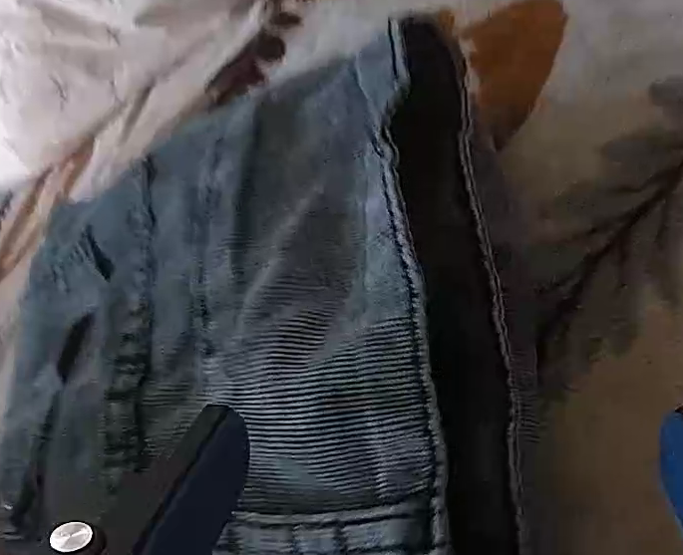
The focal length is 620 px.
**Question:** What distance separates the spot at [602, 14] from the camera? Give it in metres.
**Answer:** Approx. 0.188 m.

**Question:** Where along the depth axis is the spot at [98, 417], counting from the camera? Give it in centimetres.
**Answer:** Approx. 17.2 cm.

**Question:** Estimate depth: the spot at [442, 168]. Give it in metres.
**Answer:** Approx. 0.141 m.

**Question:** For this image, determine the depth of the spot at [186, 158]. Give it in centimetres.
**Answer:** Approx. 18.6 cm.

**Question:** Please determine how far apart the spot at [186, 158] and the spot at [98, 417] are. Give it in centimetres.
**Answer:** Approx. 8.3 cm.

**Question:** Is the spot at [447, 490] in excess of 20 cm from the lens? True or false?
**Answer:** False.

